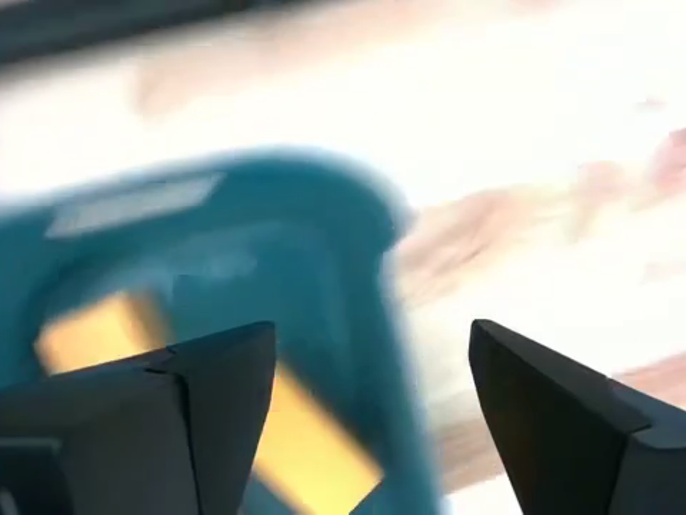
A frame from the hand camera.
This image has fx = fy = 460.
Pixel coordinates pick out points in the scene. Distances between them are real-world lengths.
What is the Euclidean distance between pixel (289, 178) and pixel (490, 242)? roughly 4.5 inches
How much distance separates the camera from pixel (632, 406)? The depth is 2.6 inches.
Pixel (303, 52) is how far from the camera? It's roughly 7.6 inches from the lens.
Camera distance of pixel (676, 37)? I'd say 8.6 inches.
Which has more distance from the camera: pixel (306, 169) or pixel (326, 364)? Pixel (326, 364) is farther.
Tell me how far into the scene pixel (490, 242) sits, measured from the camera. Pixel (490, 242) sits about 8.2 inches away.
